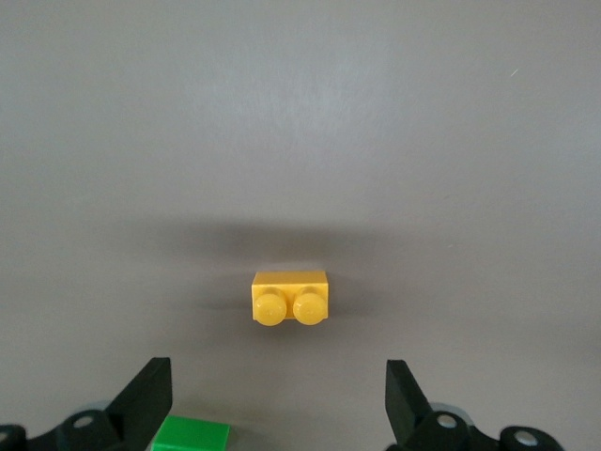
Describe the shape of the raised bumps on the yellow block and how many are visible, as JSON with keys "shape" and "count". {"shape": "round", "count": 2}
Quick check: how far is the spot at (43, 341) from the spot at (499, 183) in mm? Format: JSON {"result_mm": 440}
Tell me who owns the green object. Can't tell from the photo
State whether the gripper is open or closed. It's open
